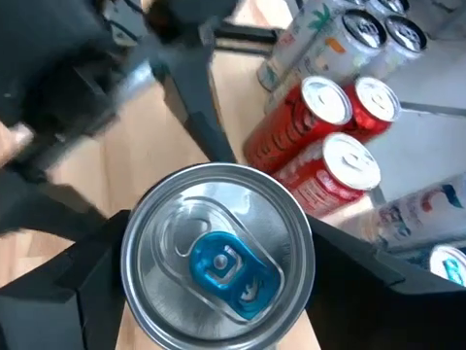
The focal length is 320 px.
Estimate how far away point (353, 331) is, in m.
0.072
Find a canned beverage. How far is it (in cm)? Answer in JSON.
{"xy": [302, 23], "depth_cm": 36.6}
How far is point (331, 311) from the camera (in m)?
0.080
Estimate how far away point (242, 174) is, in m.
0.089
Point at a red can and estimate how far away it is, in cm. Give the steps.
Position in the image: (376, 103)
Edges: (370, 139), (373, 78)
Apparent size = √((373 − 370)² + (139 − 78)²) = 61 px
Physical size ≈ 6.6 cm
Depth = focal length × physical size / apparent size = 320 × 6.6 / 61 = 34.6 cm
